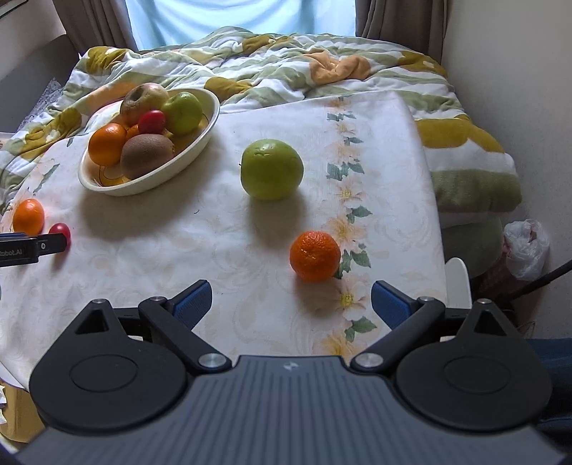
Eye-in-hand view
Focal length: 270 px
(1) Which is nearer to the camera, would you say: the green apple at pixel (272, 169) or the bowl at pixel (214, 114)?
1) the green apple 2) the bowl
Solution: 1)
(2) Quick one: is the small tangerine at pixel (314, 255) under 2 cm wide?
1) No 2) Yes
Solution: 1)
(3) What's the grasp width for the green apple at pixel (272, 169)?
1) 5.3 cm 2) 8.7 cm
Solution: 1)
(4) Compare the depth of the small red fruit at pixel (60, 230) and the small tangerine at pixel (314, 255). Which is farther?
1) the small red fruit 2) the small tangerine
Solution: 1)
